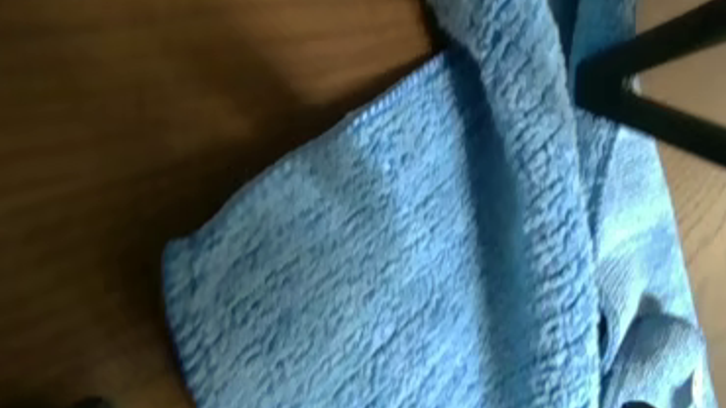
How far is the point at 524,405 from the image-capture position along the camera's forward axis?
160 millimetres

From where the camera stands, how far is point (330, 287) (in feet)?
0.42

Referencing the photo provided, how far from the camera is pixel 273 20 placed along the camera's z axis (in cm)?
12.6

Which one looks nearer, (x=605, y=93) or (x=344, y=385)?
(x=344, y=385)

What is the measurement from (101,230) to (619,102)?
0.15m

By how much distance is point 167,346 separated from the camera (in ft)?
0.35

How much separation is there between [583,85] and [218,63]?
124 mm

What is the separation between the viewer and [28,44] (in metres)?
0.09

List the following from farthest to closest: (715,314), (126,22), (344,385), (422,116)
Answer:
(715,314) → (422,116) → (344,385) → (126,22)

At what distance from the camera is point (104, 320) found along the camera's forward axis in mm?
99

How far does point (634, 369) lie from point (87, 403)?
17.8cm

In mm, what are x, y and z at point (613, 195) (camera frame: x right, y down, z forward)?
(83, -3, 212)

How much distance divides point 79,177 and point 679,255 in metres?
0.24

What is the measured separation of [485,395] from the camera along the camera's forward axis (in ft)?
0.54

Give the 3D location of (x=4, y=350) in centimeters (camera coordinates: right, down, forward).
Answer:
(-5.0, 2.0, 8.8)

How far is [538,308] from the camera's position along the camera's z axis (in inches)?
6.15

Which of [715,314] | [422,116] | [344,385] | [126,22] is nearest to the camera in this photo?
[126,22]

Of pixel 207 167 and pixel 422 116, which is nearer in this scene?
pixel 207 167

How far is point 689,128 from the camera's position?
17.5 centimetres

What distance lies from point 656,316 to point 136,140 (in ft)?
0.67

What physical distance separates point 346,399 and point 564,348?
0.06 meters

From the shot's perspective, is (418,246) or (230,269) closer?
(230,269)

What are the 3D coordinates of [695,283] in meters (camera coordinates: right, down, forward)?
(0.172, 0.041, 0.328)
